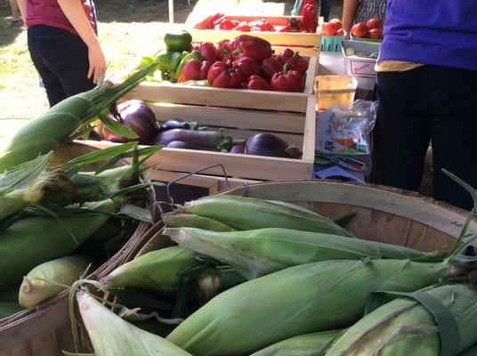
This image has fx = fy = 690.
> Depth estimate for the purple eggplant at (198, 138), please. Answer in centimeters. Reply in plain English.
The purple eggplant at (198, 138) is at a depth of 131.0 cm.
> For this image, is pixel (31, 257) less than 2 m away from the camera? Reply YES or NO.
YES.
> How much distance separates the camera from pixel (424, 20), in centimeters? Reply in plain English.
From where the picture was taken, pixel (424, 20) is about 124.4 cm away.
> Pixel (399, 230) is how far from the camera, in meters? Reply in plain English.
From the lens, pixel (399, 230) is about 0.976 m away.
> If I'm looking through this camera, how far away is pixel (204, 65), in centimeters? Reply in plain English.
Looking through the camera, pixel (204, 65) is about 158.3 cm away.
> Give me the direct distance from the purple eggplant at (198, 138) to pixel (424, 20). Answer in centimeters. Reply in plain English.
As the crow flies, the purple eggplant at (198, 138) to pixel (424, 20) is 46.8 cm.
